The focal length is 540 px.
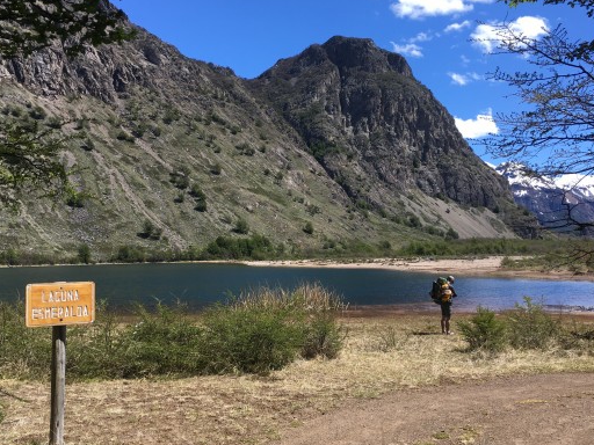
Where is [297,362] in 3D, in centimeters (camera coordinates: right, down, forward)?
(1, 311, 1209)

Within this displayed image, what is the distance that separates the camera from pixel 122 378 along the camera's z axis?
10131 mm

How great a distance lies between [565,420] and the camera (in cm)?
716

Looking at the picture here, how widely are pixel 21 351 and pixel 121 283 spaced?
4310cm

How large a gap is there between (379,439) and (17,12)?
575 cm

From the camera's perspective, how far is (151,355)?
10.5 m

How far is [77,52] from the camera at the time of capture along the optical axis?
451 cm

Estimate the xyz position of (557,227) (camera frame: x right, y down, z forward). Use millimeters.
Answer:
(2016, 40, 4225)

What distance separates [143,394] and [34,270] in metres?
70.6

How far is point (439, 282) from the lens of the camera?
726 inches

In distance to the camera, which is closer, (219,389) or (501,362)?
(219,389)

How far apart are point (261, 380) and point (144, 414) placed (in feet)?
9.85

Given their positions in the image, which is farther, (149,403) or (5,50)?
(149,403)

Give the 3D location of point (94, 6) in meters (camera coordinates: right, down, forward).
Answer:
(-1.44, -1.54, 3.80)

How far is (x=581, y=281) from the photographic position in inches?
2327

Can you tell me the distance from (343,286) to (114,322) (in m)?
41.3

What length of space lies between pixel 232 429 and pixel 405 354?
7.43 meters

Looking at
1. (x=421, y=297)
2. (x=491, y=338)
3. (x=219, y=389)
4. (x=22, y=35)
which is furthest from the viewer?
(x=421, y=297)

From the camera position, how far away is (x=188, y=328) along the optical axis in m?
11.4

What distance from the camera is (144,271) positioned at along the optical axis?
70.7 meters

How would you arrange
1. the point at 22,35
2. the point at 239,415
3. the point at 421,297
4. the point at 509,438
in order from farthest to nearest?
the point at 421,297, the point at 239,415, the point at 509,438, the point at 22,35

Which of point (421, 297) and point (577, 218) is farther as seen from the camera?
point (421, 297)

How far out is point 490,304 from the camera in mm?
38409
